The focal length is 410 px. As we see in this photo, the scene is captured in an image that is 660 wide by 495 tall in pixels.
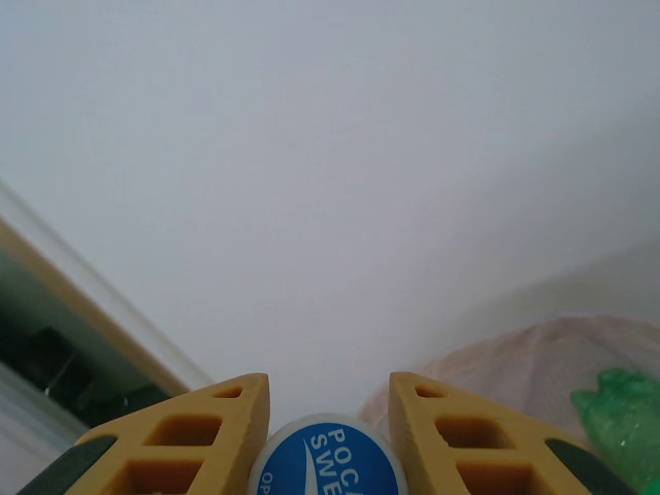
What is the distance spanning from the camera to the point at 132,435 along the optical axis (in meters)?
0.07

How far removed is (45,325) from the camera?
3340 mm

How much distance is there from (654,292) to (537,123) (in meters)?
0.26

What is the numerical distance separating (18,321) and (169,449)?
4.20 m

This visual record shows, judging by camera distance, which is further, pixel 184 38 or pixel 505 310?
pixel 505 310

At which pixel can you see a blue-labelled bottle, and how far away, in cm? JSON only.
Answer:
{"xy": [326, 460], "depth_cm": 7.1}

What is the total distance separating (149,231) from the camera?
1.929 feet

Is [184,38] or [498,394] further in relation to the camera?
[184,38]

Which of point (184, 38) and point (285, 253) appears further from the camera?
point (285, 253)

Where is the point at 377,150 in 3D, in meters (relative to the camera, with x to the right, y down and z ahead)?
(0.056, -0.105, 0.450)

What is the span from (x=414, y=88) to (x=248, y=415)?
39.8 cm

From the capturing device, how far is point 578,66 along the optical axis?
0.37 metres

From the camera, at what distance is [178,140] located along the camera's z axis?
49.6cm

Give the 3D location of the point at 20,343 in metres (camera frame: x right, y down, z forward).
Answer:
(-2.557, 0.822, 3.346)

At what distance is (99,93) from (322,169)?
28.3cm

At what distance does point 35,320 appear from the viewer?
10.920ft

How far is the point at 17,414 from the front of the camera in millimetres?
738

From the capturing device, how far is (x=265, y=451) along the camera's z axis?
61mm
